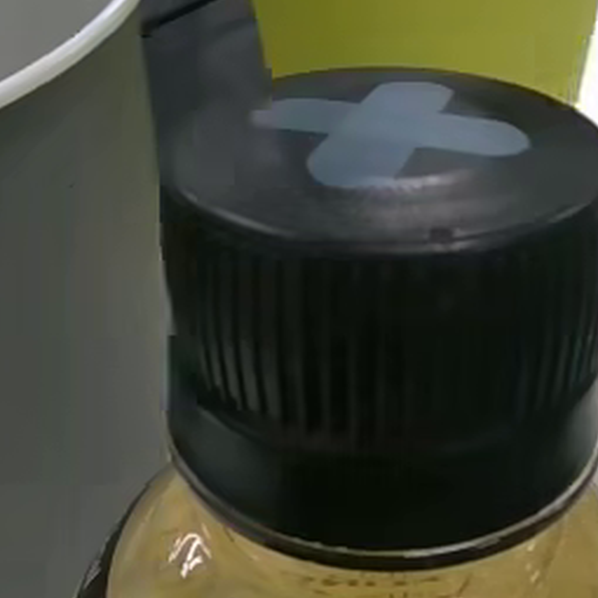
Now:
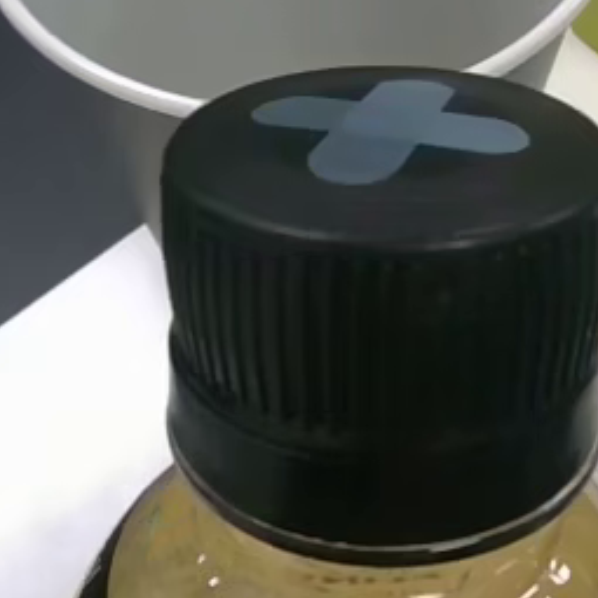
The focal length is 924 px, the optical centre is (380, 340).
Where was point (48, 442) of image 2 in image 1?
out of view
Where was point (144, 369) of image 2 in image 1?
out of view
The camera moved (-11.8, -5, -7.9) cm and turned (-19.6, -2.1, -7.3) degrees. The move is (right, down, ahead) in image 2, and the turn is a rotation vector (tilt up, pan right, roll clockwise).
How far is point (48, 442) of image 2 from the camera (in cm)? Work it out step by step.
Same point in image 1: out of view, so can't triangulate
Estimated depth: about 44.6 cm
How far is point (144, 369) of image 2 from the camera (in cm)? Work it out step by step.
Same point in image 1: out of view, so can't triangulate
Estimated depth: about 46.4 cm
